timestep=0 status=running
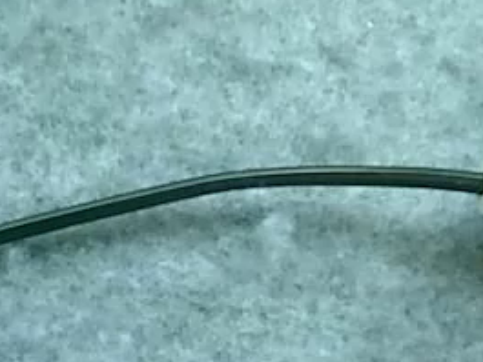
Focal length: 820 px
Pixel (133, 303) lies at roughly 0.15 m from the camera.
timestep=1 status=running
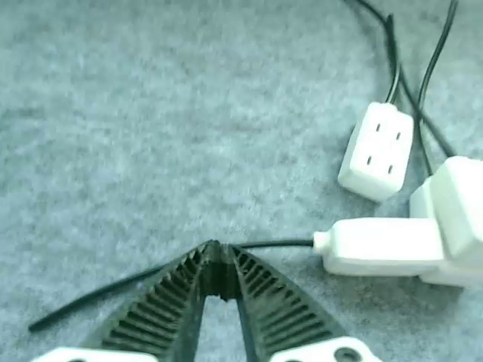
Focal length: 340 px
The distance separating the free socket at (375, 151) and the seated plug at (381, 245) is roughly 0.05 m.
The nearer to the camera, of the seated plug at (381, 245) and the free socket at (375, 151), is the seated plug.
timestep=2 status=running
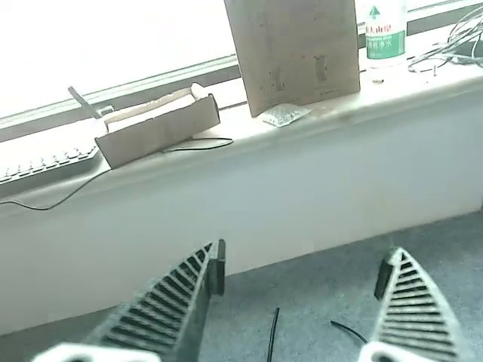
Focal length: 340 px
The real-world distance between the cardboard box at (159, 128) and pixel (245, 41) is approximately 0.17 m.
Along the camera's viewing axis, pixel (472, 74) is 0.48 m out.
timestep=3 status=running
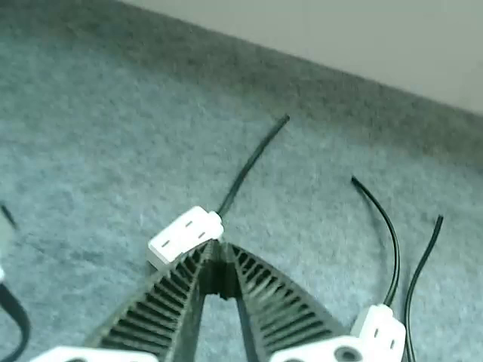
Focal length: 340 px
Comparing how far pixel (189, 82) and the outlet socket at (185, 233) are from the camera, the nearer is the outlet socket at (185, 233).
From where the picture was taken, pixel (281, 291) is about 0.10 m away.
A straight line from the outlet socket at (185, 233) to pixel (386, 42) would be 0.31 m long.
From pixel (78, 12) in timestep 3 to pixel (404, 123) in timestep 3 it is 0.37 m.
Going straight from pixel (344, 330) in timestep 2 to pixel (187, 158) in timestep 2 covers 0.32 m.
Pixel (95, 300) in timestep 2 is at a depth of 0.64 m.
